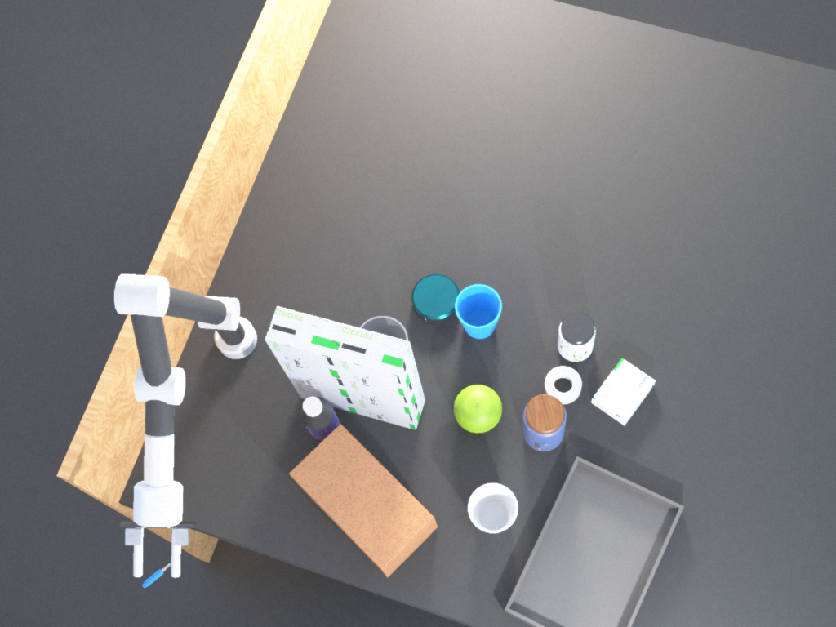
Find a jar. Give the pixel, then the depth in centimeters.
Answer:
(544,422), 192.5 centimeters

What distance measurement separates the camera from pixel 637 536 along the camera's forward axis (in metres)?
1.98

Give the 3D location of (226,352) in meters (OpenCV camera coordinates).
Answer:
(-0.333, 0.067, 2.107)

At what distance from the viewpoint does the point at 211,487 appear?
2062mm

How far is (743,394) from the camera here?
6.710 ft

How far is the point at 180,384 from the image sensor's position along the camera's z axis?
173.4 centimetres

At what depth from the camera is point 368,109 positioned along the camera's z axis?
7.487 ft

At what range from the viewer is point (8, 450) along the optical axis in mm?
2810

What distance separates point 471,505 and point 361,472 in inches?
7.30

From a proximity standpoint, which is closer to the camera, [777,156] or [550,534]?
[550,534]

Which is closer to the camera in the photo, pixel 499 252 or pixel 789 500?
pixel 789 500

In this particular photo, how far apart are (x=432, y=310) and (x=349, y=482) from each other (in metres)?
0.34

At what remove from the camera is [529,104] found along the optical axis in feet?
7.42

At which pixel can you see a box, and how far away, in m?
(364, 500), 1.935 m

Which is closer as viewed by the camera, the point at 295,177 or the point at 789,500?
the point at 789,500

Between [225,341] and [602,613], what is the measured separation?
0.78 m

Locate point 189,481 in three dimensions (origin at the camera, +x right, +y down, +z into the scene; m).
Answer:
(-0.389, 0.286, 2.068)

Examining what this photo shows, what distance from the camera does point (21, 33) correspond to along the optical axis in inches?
125.70

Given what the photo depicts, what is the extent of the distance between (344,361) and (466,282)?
44.0 centimetres
